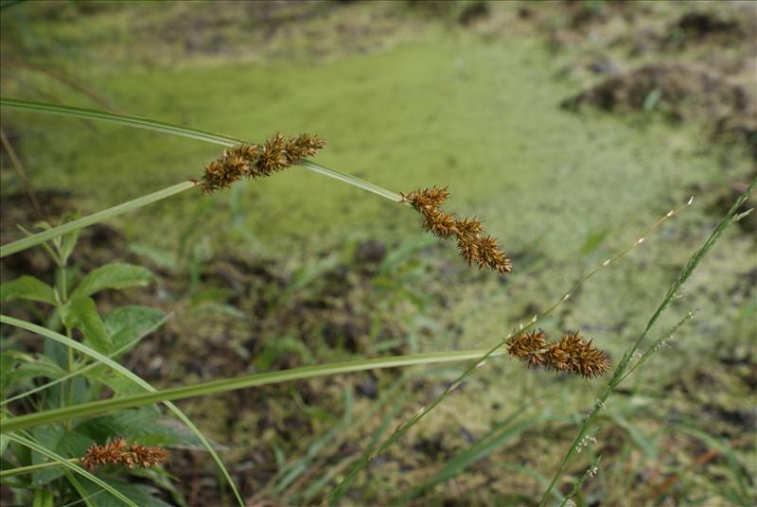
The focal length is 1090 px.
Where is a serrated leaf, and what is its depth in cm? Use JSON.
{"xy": [113, 278], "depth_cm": 46.7}
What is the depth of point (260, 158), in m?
0.381
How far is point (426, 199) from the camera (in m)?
0.384
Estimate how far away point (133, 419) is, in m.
0.458
